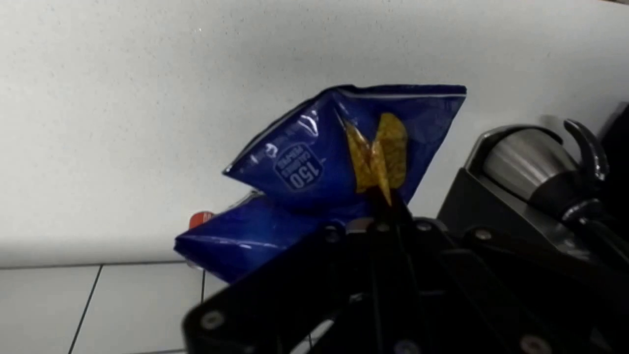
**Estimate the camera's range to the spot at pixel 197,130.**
Roughly 60.8 centimetres

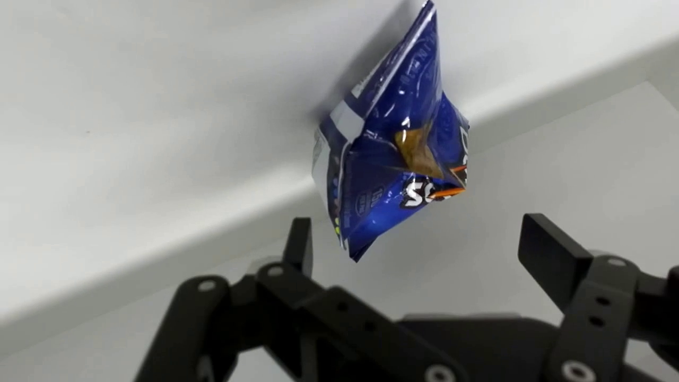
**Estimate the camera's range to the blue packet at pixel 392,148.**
Roughly 20.2 centimetres

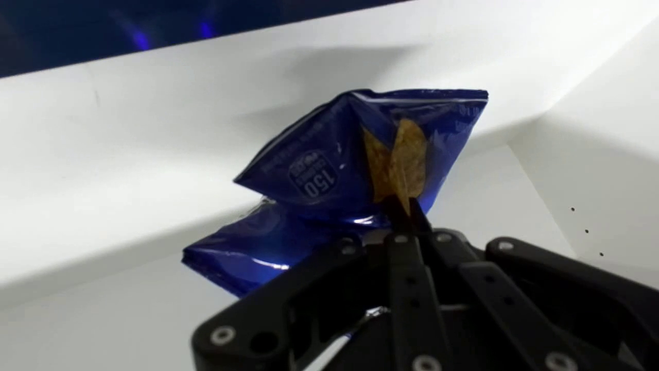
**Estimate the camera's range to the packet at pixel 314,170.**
Roughly 14.1 centimetres

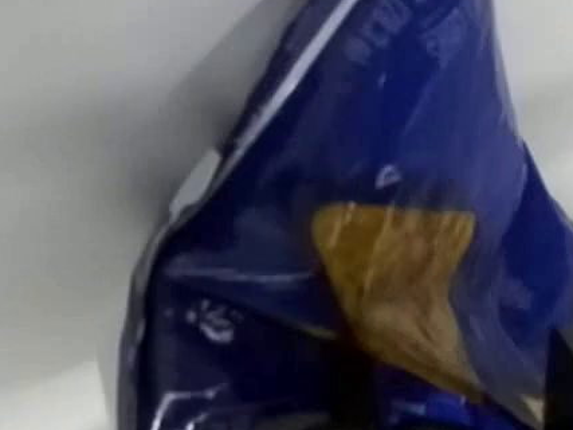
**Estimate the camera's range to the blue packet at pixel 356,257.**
Roughly 16.3 centimetres

